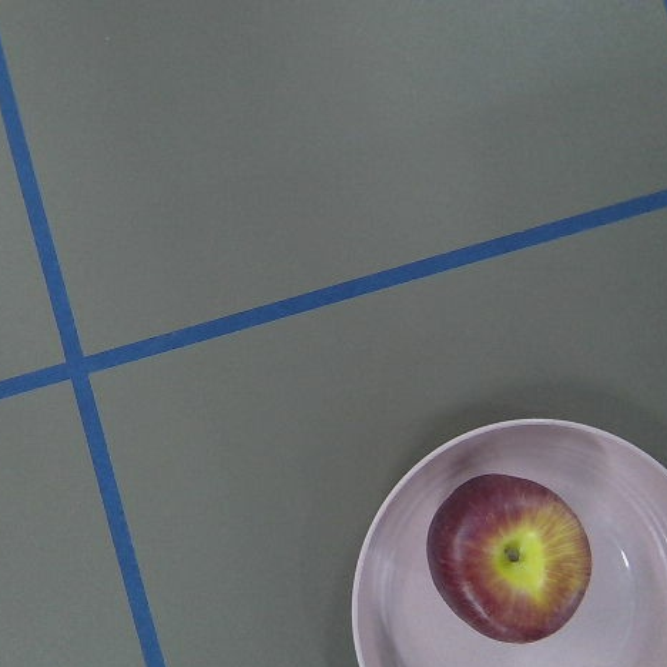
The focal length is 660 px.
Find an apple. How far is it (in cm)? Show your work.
Pixel: (509, 547)
Endpoints: (462, 619), (555, 495)
Size in the image = √((555 - 462)² + (619 - 495)²) = 155 px
Actual size ≈ 7.3 cm
Distance = focal length × actual size / size in the image = 660 × 7.3 / 155 = 31.1 cm
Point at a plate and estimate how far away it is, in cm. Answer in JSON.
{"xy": [652, 620], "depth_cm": 36.5}
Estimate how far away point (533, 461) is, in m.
0.368
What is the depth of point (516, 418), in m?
0.381
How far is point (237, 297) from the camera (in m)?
0.387
